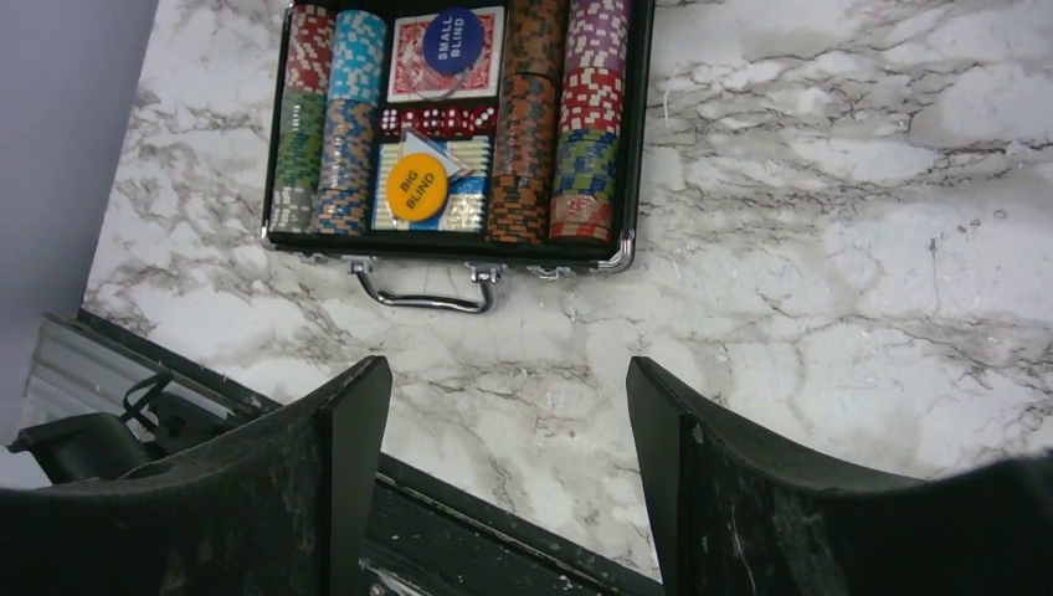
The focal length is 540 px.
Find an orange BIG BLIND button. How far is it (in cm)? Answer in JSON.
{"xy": [419, 185], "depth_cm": 37.7}
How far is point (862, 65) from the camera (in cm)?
32.1
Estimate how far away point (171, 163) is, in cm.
52.3
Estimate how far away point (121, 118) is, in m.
0.572
